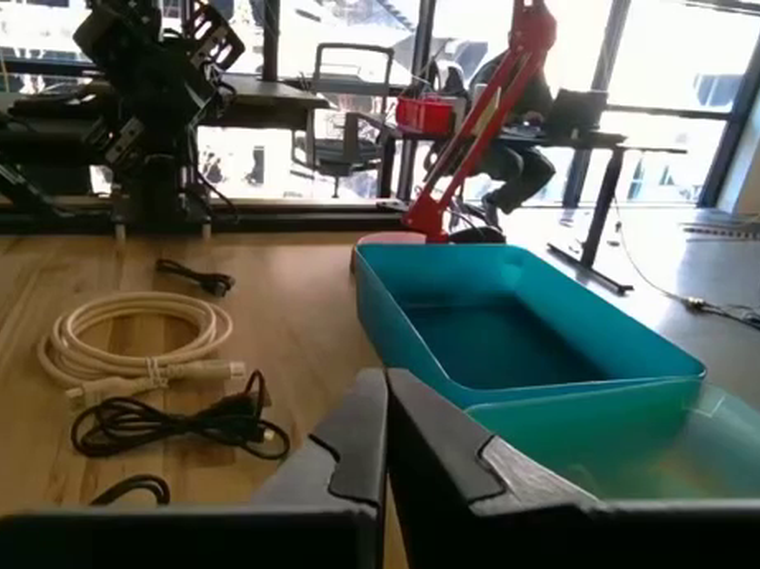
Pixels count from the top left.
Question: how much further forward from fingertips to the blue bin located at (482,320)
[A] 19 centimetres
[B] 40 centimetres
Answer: [B]

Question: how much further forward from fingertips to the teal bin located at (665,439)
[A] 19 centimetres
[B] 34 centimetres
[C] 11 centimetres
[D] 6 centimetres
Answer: [A]

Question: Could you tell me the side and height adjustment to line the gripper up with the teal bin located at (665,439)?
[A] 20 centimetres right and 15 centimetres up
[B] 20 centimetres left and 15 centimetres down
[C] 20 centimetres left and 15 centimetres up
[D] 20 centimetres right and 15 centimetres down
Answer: [D]

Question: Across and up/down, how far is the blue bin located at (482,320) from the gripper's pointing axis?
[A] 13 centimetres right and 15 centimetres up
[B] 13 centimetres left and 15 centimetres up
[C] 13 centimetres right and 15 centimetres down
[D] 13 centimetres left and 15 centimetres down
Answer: [C]

